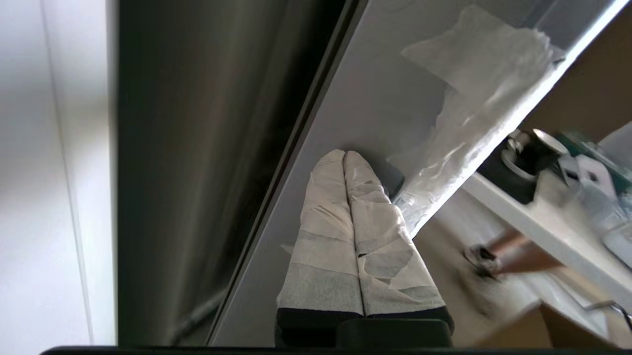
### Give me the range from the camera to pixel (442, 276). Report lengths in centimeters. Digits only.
176.7

